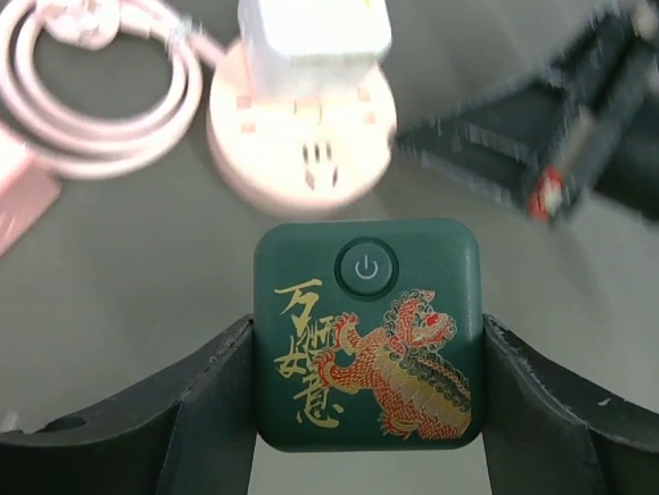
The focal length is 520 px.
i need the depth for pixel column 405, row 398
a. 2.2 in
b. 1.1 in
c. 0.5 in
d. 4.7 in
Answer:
d
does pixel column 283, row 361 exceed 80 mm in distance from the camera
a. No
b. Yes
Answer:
b
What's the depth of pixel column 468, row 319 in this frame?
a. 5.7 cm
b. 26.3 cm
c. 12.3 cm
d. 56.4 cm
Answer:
c
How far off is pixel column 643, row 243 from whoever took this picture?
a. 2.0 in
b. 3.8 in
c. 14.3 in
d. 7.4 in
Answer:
c
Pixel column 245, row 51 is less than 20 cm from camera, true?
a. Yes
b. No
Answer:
b
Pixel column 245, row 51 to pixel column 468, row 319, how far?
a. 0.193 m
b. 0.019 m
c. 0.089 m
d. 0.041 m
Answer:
a
